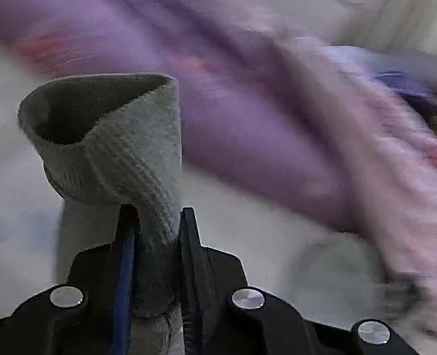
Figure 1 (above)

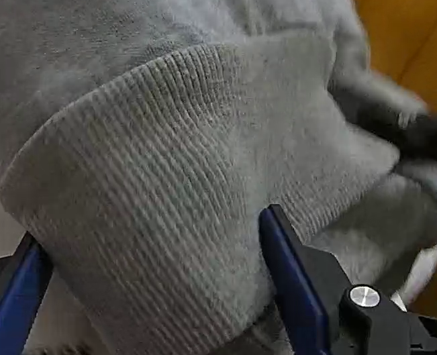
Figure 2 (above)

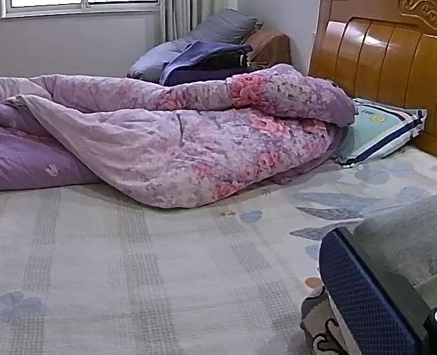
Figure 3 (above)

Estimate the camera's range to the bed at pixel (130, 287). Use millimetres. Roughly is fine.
Around 746 millimetres

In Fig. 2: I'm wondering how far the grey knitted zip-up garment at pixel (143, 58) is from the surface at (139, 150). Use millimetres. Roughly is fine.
Around 22 millimetres

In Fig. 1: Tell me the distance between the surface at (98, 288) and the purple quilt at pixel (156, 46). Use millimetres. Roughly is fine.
Around 688 millimetres

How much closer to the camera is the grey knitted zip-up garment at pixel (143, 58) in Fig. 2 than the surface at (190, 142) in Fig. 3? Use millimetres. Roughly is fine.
1068 millimetres

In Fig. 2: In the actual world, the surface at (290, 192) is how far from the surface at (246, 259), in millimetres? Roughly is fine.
Around 29 millimetres

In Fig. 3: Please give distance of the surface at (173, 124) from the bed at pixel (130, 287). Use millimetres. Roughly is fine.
Around 611 millimetres

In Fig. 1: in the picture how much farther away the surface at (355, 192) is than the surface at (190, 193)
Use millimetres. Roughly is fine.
Around 130 millimetres

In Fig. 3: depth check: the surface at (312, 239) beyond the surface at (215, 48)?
No

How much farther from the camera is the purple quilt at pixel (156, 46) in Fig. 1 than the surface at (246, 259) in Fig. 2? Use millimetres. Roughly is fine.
611 millimetres

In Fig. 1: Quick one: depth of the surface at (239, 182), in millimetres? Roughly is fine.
Around 673 millimetres

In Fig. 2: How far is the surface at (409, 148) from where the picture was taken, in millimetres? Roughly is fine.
Around 165 millimetres

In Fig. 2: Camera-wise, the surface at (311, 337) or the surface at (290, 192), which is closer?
The surface at (311, 337)

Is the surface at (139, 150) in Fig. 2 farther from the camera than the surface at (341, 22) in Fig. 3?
No

